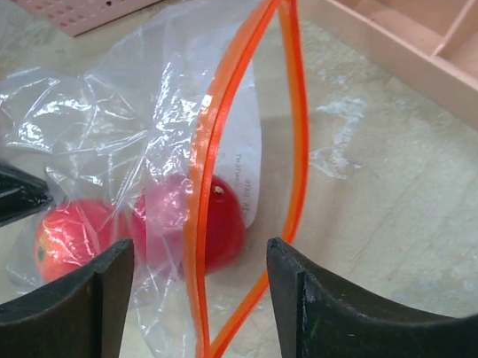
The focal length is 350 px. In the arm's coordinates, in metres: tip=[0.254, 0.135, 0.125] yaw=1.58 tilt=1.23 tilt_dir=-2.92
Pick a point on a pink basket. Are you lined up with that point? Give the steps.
Pink basket: pixel (75, 12)
Spot straight below the gripper: (284, 269)
Error right in the picture ~ -0.199 m
Error up in the picture ~ 0.285 m
Picture right, in the arm's axes = (cos(yaw), sin(yaw)) = (cos(1.58), sin(1.58)) = (-0.009, 1.000)
Picture up, in the arm's axes = (-sin(yaw), cos(yaw)) = (-1.000, -0.009)
Move = error right * picture right + error up * picture up = -0.199 * (-0.009, 1.000) + 0.285 * (-1.000, -0.009) = (-0.283, -0.202) m
Target = tip + move = (0.254, 0.135) + (-0.283, -0.202) = (-0.029, -0.067) m
Distance to move = sqrt((-0.283)**2 + (-0.202)**2) = 0.348 m
Lined up (within 0.02 m)? 0.348 >= 0.02, so no
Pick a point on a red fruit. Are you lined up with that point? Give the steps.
Red fruit: pixel (82, 228)
Spot straight below the gripper: (284, 269)
Error right in the picture ~ -0.133 m
Error up in the picture ~ 0.031 m
Picture right, in the arm's axes = (cos(yaw), sin(yaw)) = (cos(1.58), sin(1.58)) = (-0.009, 1.000)
Picture up, in the arm's axes = (-sin(yaw), cos(yaw)) = (-1.000, -0.009)
Move = error right * picture right + error up * picture up = -0.133 * (-0.009, 1.000) + 0.031 * (-1.000, -0.009) = (-0.030, -0.133) m
Target = tip + move = (0.254, 0.135) + (-0.030, -0.133) = (0.224, 0.002) m
Distance to move = sqrt((-0.030)**2 + (-0.133)**2) = 0.136 m
Lined up (within 0.02 m)? 0.136 >= 0.02, so no
